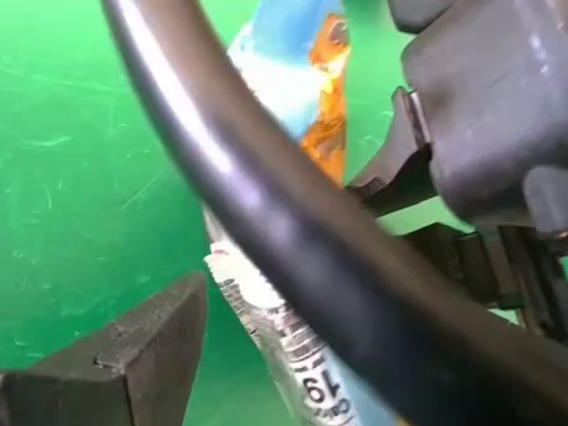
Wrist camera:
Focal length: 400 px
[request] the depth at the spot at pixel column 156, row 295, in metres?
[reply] I'd say 0.09 m.
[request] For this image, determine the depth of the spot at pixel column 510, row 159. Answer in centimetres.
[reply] Roughly 8 cm from the viewpoint.
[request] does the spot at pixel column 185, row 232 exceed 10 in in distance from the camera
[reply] no
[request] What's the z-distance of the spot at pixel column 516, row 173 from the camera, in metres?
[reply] Maybe 0.08 m.
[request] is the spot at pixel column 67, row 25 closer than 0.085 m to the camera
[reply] no
